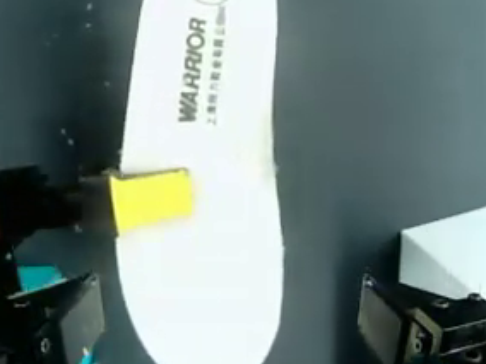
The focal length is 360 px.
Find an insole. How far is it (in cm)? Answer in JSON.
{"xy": [204, 183], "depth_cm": 17.0}
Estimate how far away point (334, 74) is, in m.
0.334
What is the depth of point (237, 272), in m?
0.176
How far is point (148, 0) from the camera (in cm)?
15.9
